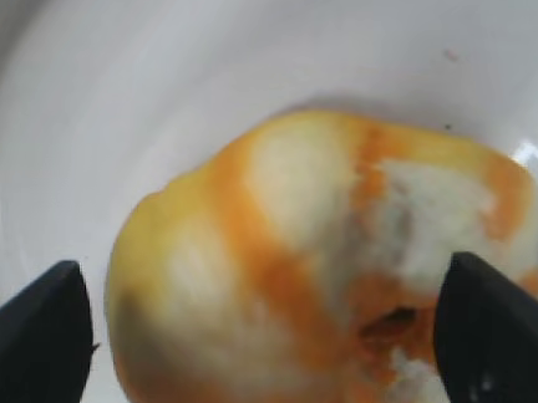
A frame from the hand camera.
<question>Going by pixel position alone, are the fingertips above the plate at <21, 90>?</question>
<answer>No.</answer>
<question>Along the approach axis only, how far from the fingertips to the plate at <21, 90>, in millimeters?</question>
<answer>Approximately 50 mm.</answer>
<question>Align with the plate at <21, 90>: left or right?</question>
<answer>Left, no doubt.</answer>
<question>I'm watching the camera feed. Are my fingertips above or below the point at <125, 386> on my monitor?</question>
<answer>In the picture, the fingertips are above the point at <125, 386>.</answer>
